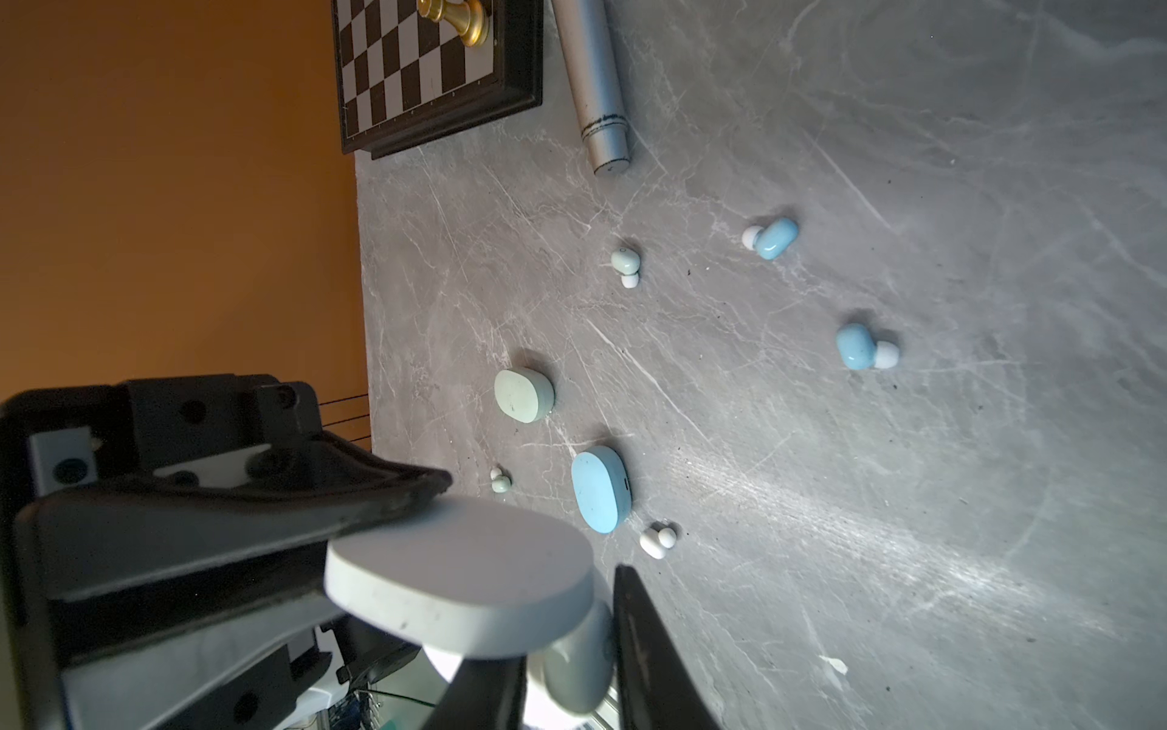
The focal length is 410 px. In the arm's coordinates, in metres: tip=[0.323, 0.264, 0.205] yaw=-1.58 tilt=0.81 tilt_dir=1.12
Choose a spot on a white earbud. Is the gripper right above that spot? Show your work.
White earbud: at (578, 663)
Where the gripper would land: (795, 407)
Gap right in the image ~ 0.013 m (as if seen from straight overhead; perspective puts the point's pixel left of the landing spot)
Gap up in the image ~ -0.004 m
Image right, in the arm's axes = (cos(yaw), sin(yaw)) = (cos(-1.58), sin(-1.58)) = (-0.009, -1.000)
Image up, in the arm's axes = (-sin(yaw), cos(yaw)) = (1.000, -0.009)
Move = gap right * image right + gap up * image up = 0.013 * (-0.009, -1.000) + (-0.004) * (1.000, -0.009) = (-0.004, -0.013) m
Target = tip + move = (0.323, 0.264) + (-0.004, -0.013) = (0.319, 0.251) m
Length of the move = sqrt((-0.004)**2 + (-0.013)**2) = 0.014 m
Lined up (within 0.02 m)? 0.014 < 0.02, so yes
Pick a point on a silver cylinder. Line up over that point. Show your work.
Silver cylinder: at (596, 89)
Where the gripper would land: (795, 407)
Gap right in the image ~ -0.120 m
Gap up in the image ~ 0.180 m
Image right, in the arm's axes = (cos(yaw), sin(yaw)) = (cos(-1.58), sin(-1.58)) = (-0.009, -1.000)
Image up, in the arm's axes = (-sin(yaw), cos(yaw)) = (1.000, -0.009)
Move = gap right * image right + gap up * image up = -0.120 * (-0.009, -1.000) + 0.180 * (1.000, -0.009) = (0.181, 0.118) m
Target = tip + move = (0.323, 0.264) + (0.181, 0.118) = (0.504, 0.382) m
Length of the move = sqrt(0.181**2 + 0.118**2) = 0.216 m
Lined up before moving (within 0.02 m)? 0.216 >= 0.02, so no
